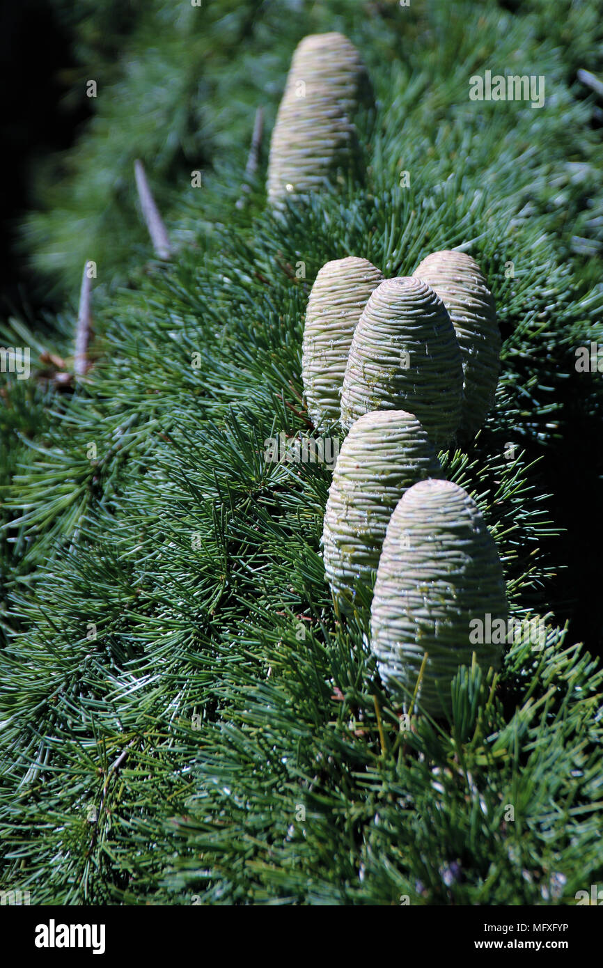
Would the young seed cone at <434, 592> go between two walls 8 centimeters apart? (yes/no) Yes.
